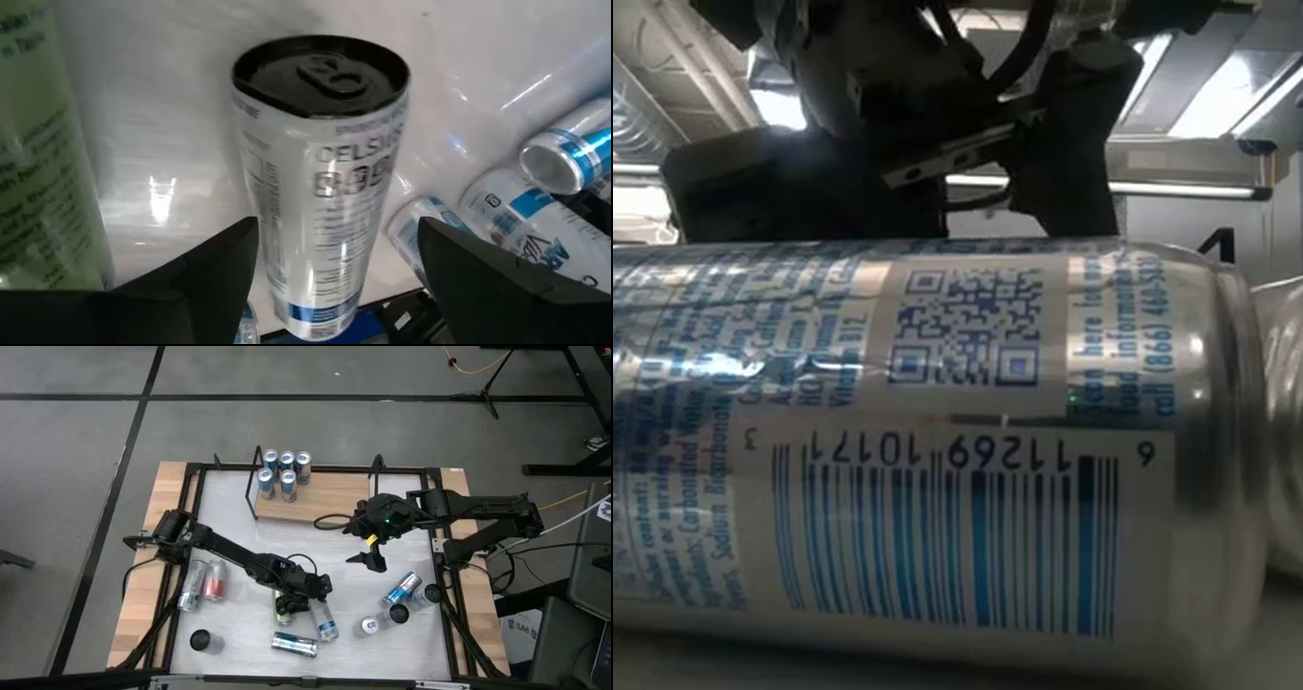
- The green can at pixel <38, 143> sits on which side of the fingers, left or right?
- left
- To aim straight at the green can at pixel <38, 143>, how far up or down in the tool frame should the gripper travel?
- up 4.2 centimetres
